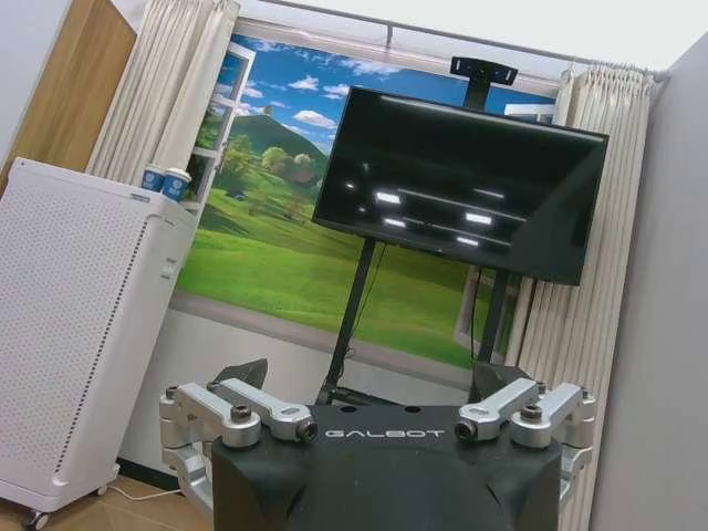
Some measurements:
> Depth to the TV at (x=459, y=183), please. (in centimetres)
154.4
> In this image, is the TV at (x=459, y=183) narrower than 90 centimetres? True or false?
True.
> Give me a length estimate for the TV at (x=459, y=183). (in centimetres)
93.7
